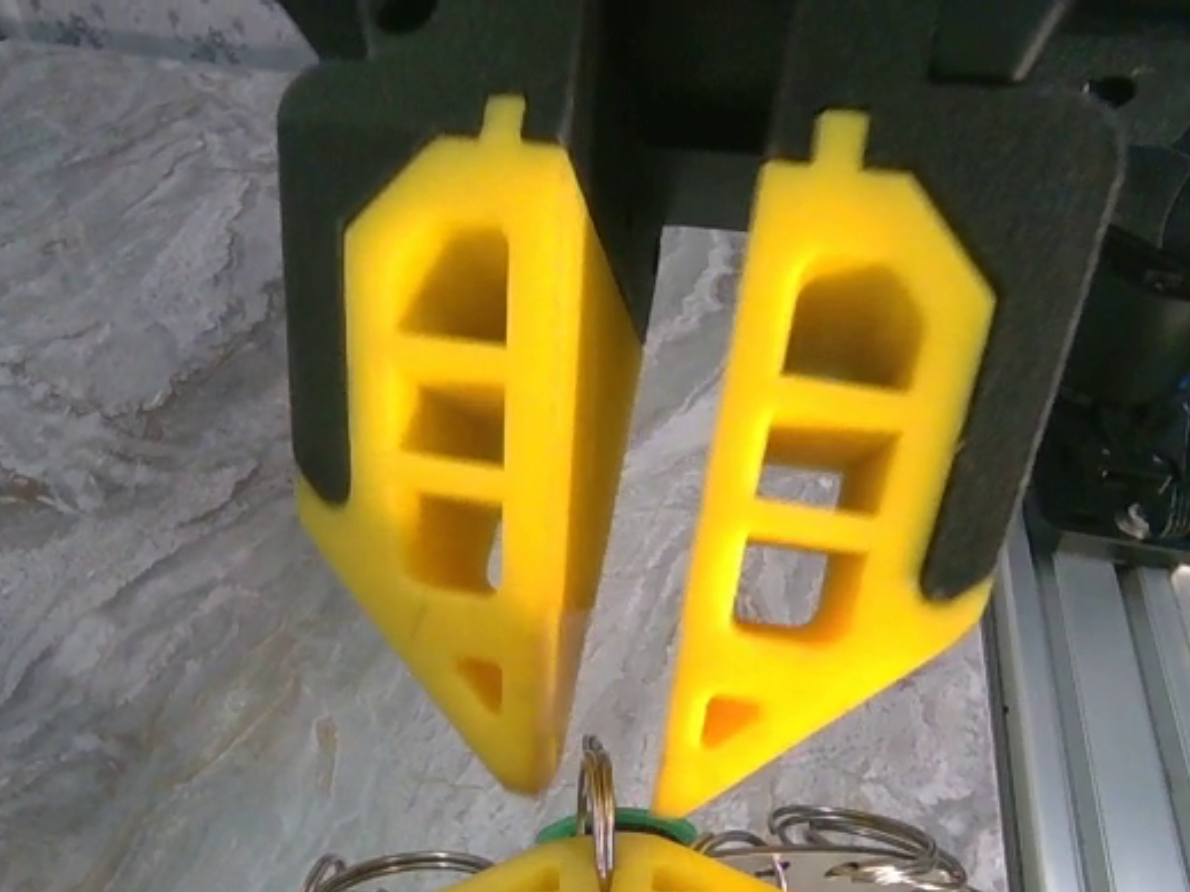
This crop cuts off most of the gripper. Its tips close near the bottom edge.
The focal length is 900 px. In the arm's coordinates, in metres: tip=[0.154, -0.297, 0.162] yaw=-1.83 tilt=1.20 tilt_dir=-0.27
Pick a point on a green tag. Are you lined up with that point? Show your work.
Green tag: at (640, 824)
Spot straight below the gripper: below the picture
Offset right in the picture ≈ 0.004 m
Offset up in the picture ≈ 0.007 m
Picture right, in the arm's axes = (cos(yaw), sin(yaw)) = (cos(-1.83), sin(-1.83)) = (-0.256, -0.967)
Picture up, in the arm's axes = (-sin(yaw), cos(yaw)) = (0.967, -0.256)
Move = offset right · picture right + offset up · picture up = 0.004 · (-0.256, -0.967) + 0.007 · (0.967, -0.256) = (0.006, -0.006) m
Goal = tip + move = (0.154, -0.297) + (0.006, -0.006) = (0.160, -0.303) m
Length of the move = √(0.006² + (-0.006)²) = 0.008 m
Lined up (within 0.02 m)? 0.008 < 0.02, so yes
